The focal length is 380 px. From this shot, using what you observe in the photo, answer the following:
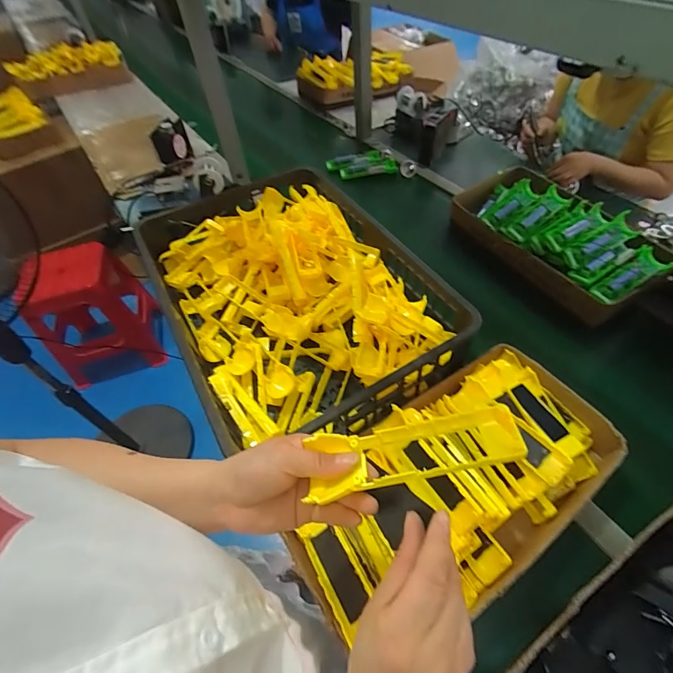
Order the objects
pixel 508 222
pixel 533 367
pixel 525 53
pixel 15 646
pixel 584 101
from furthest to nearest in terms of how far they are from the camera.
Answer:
pixel 525 53 → pixel 584 101 → pixel 508 222 → pixel 533 367 → pixel 15 646

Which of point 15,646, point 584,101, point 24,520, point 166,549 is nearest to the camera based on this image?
point 15,646

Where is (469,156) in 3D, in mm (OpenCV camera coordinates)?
(443, -602, 1215)

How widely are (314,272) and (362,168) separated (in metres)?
0.551

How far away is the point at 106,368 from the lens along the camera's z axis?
172.7cm

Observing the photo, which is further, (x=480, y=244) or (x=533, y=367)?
(x=480, y=244)

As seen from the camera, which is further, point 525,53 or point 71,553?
point 525,53

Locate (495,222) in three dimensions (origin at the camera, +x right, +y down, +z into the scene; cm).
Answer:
(35.8, -25.8, 82.7)

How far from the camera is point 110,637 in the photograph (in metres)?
0.209

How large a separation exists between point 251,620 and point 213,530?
0.230 ft

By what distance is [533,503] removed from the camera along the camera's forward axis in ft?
1.686

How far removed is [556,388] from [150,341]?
1.574 metres

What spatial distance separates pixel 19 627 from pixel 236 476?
0.135 m

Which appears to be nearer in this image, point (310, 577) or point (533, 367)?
point (310, 577)

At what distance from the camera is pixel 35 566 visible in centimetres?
20.9

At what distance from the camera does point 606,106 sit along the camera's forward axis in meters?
0.995

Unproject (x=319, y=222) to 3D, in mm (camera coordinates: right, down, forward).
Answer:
(-36, -248, 817)

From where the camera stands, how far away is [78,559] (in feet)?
0.738

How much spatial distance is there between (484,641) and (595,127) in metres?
1.273

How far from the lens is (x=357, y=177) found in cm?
112.3

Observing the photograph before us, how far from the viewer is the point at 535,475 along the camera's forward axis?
1.603ft

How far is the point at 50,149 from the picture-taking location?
68.76 inches

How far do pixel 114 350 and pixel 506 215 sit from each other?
1645 millimetres
